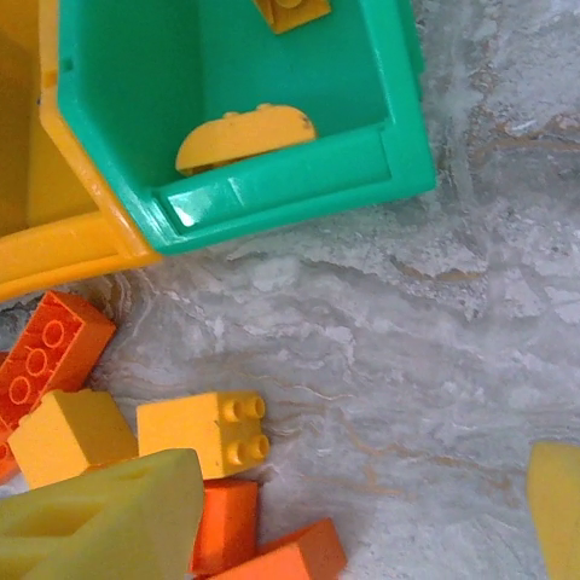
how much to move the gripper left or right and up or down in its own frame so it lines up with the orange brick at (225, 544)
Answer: Go 5.3 cm left and 9.5 cm down.
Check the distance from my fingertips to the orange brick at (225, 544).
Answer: It measures 12.1 cm.
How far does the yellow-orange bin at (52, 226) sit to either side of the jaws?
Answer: Estimate: 13.4 cm left.
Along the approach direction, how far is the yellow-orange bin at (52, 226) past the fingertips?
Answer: Something like 12.6 cm.
